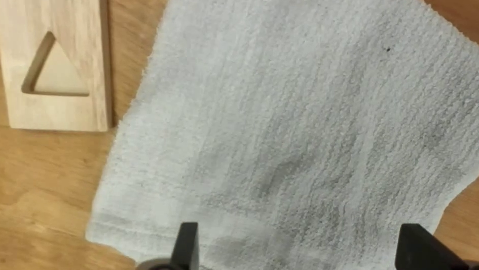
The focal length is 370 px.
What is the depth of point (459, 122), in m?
0.209
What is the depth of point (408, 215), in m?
0.231
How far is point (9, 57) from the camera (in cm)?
20.2
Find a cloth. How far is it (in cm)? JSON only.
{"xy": [288, 132], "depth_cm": 21.2}
